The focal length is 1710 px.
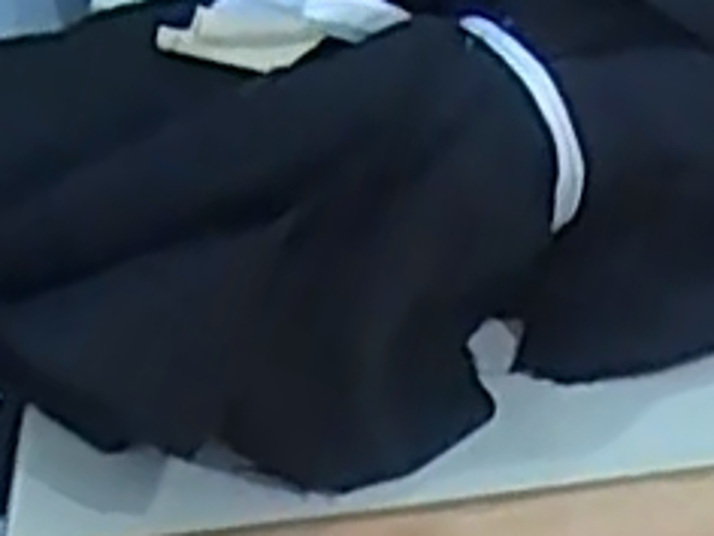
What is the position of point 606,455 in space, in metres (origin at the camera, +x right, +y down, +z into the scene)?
(0.106, 0.080, 0.719)

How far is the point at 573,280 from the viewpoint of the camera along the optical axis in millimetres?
769

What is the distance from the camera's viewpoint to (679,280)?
76.6cm

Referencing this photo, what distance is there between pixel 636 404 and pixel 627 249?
0.070m

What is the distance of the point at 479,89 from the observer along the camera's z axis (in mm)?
752

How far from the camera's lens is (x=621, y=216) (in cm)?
76.2

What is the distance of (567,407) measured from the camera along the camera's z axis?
0.752m

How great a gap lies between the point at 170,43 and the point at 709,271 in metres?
0.311

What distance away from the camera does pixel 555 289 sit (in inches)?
30.41

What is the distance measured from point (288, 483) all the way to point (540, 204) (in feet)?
0.545

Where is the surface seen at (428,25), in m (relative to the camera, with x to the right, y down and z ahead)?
(0.032, -0.107, 0.766)

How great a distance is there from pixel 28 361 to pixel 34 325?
0.075ft

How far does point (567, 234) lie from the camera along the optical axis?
0.764 meters

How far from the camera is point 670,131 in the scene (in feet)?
2.469

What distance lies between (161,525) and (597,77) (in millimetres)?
267

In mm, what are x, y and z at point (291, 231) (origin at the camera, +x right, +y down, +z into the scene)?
(-25, -14, 681)

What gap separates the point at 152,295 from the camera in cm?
69.7
